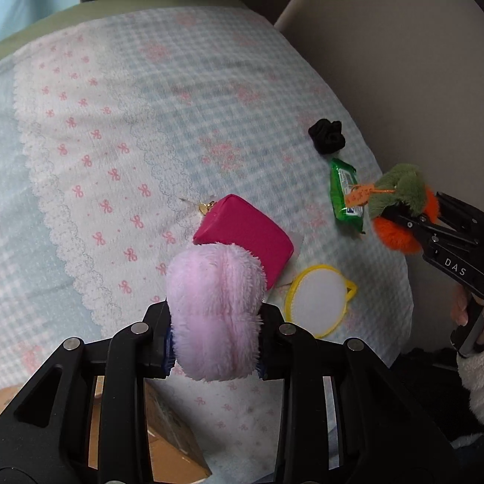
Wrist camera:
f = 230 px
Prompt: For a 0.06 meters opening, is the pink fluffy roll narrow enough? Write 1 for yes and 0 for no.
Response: 1

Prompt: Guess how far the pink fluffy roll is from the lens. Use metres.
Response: About 0.082 meters.

